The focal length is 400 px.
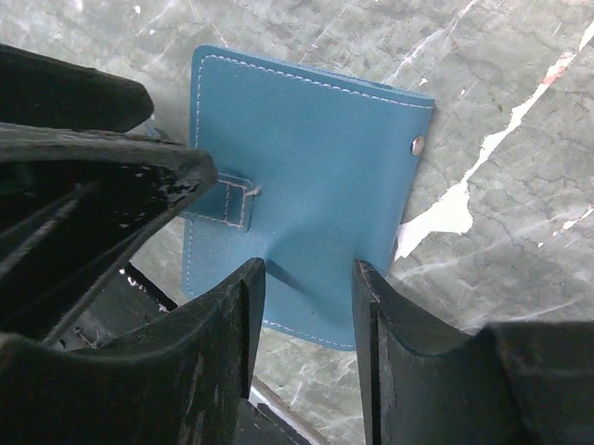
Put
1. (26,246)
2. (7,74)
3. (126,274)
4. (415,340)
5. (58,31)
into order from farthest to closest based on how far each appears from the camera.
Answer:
1. (126,274)
2. (58,31)
3. (7,74)
4. (26,246)
5. (415,340)

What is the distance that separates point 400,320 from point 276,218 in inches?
2.99

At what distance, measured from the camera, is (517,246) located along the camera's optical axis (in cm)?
13.6

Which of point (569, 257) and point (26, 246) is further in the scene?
point (569, 257)

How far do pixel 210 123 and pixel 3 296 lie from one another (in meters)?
0.078

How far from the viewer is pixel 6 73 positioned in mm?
120

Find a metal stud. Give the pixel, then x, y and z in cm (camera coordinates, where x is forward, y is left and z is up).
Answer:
(418, 146), at (13.4, -4.1, 2.6)

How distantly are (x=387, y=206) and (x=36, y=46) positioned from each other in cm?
19.3

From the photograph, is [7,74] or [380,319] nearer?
[380,319]

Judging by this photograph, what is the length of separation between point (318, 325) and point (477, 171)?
0.087m

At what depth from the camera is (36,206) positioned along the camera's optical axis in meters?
0.094

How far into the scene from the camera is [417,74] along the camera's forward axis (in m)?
0.134

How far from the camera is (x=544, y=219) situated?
129mm

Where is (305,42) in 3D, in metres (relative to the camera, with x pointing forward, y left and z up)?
(0.147, -0.003, 0.066)

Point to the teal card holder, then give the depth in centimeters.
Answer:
(313, 167), 13.9 centimeters

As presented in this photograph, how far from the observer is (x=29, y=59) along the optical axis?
12.1cm

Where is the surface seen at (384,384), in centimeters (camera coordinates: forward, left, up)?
(7.4, -1.6, -3.0)

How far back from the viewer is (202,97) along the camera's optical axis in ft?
0.452

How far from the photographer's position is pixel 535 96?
0.395ft
